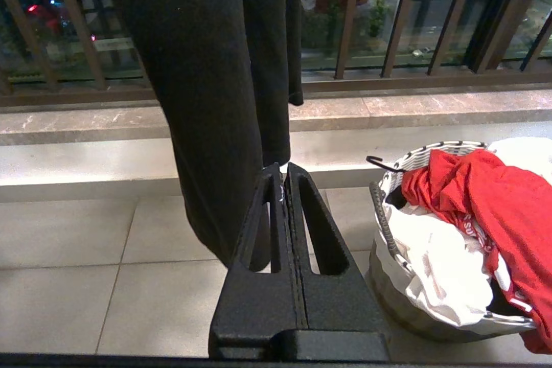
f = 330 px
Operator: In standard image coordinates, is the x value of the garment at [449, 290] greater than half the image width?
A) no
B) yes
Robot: B
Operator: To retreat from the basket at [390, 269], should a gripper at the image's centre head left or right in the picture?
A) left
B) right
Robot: A
